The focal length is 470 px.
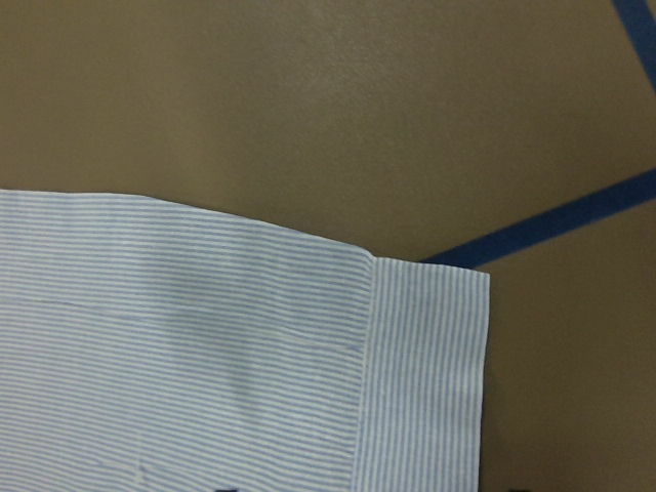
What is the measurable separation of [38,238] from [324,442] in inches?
6.30

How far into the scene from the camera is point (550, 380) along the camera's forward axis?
0.564 feet

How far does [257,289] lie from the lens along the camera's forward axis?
19.7cm

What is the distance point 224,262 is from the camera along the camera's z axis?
20.0cm

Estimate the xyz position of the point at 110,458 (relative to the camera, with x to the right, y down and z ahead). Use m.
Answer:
(-0.096, 0.094, 0.208)

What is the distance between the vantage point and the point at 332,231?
0.191 metres

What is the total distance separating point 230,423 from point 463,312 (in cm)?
10.6

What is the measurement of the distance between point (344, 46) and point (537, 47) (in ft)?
0.239

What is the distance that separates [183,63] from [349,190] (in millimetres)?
93

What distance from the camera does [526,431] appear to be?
0.173 meters

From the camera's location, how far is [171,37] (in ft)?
0.682

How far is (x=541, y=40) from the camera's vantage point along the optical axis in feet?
0.574

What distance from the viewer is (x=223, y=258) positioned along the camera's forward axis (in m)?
0.200

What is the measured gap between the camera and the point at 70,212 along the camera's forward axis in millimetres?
217

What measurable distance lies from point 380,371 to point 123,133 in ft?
0.499

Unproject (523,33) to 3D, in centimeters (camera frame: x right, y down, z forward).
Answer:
(7.2, -7.9, 17.6)

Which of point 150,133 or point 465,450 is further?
point 150,133

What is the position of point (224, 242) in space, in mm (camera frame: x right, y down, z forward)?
(-44, -1, 200)

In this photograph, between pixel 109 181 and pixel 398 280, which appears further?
pixel 109 181

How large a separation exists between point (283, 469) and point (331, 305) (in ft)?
0.223
